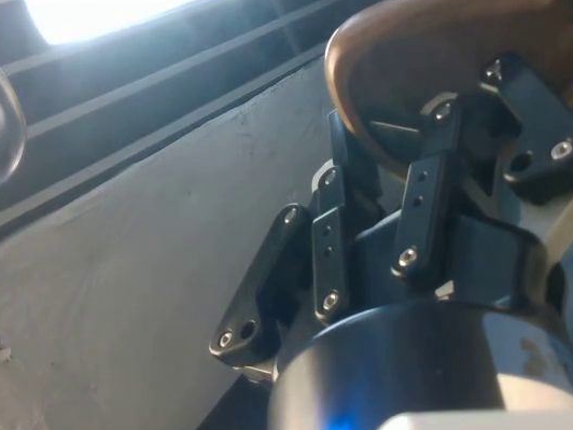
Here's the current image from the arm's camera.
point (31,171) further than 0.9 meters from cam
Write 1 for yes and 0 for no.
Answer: 1
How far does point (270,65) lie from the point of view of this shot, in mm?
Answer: Somewhere near 2546 millimeters.
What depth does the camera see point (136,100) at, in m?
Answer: Depth: 2.043 meters.
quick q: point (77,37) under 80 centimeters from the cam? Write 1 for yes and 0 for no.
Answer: 0
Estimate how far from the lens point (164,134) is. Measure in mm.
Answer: Maybe 2075 millimeters.
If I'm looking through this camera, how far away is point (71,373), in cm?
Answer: That's 168.4 centimeters.
